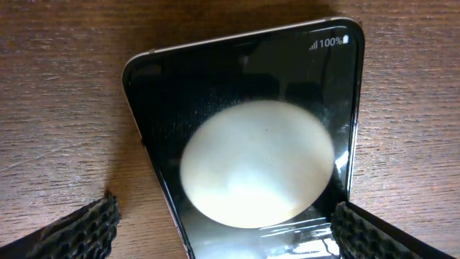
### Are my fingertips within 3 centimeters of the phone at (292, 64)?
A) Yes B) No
B) No

